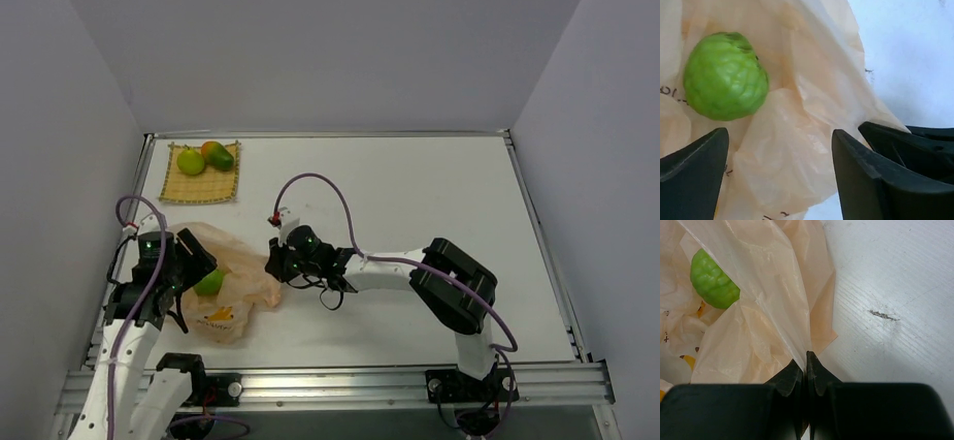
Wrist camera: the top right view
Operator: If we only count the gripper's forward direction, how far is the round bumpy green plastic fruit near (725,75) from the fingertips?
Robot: About 0.060 meters
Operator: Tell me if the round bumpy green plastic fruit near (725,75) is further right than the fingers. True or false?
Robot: False
